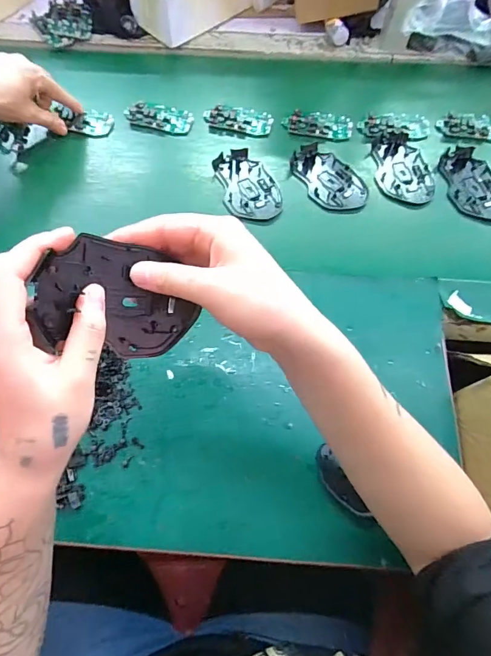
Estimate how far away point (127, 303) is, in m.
0.26
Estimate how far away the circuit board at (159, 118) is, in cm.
57.1
